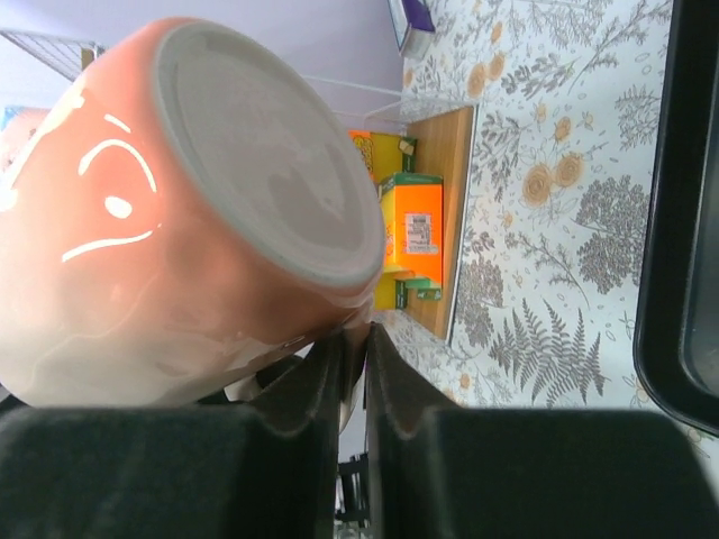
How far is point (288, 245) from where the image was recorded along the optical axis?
0.336ft

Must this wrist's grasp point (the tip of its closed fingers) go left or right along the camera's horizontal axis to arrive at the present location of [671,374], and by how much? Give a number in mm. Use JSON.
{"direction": "right", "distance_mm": 202}

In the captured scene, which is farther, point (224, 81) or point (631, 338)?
point (631, 338)

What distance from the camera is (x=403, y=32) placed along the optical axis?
25.27 inches

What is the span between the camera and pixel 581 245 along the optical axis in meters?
0.366

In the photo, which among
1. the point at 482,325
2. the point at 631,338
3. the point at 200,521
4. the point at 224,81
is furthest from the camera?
the point at 482,325

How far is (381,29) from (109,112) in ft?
2.581

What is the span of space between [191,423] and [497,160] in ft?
1.633

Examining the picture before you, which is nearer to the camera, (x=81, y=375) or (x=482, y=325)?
(x=81, y=375)

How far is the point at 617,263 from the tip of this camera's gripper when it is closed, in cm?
27.0

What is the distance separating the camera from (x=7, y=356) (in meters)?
0.114

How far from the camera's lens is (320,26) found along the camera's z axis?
2.418ft

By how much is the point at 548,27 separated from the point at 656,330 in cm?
29.3

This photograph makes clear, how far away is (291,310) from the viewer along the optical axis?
0.104 metres

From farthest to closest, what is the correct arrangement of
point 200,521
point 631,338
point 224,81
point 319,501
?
point 631,338, point 224,81, point 319,501, point 200,521

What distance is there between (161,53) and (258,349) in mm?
70

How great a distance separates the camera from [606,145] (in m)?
0.343

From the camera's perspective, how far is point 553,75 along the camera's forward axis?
15.75 inches

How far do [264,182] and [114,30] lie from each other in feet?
2.441

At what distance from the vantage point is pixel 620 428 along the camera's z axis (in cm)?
3.4

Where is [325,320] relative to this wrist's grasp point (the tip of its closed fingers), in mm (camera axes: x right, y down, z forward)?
(-7, -7, -36)

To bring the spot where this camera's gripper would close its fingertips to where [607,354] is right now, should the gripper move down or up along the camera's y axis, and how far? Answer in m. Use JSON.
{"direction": "down", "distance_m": 0.043}

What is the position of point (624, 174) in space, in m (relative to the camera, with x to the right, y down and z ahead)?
(0.198, -0.075, 0.327)

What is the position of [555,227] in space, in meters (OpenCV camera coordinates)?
(0.176, -0.042, 0.395)

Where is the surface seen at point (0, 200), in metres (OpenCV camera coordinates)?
(-0.083, -0.017, 0.101)

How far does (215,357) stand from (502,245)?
1.348ft

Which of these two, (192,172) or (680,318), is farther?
(680,318)
